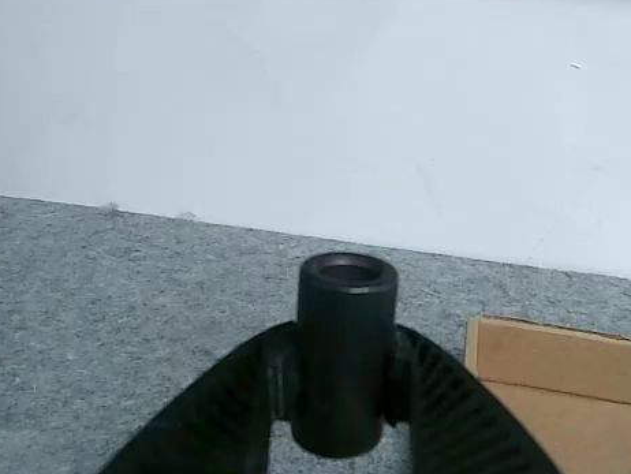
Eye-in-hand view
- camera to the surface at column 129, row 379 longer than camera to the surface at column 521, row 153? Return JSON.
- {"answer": false}
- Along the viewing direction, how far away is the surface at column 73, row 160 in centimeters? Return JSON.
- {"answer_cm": 50.1}
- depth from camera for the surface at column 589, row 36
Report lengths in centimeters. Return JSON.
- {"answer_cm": 39.0}
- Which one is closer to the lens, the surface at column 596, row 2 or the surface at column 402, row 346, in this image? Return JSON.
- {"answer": "surface at column 402, row 346"}
